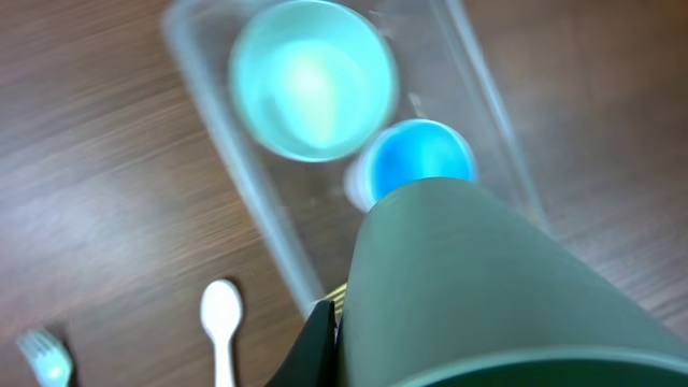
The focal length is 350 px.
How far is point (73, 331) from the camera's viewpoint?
29.6cm

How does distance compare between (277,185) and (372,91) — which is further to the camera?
(277,185)

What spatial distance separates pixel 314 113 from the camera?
0.31 m

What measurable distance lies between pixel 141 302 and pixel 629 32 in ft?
1.85

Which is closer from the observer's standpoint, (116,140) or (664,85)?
(116,140)

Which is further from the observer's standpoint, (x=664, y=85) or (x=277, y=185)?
(x=664, y=85)

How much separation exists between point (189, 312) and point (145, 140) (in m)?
0.16

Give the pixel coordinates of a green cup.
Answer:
(485,290)

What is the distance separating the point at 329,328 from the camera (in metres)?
0.08

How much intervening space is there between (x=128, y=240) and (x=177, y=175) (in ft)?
0.23

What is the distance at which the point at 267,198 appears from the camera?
32.0cm

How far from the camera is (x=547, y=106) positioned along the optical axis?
363 millimetres

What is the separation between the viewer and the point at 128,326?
303 mm

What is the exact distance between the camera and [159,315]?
12.09 inches

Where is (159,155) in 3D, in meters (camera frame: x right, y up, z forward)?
(-0.162, 0.034, 0.304)

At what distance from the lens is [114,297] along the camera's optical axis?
30.1 cm

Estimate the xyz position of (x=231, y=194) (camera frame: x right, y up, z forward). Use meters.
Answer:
(-0.102, 0.000, 0.315)

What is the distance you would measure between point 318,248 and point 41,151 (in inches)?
9.81
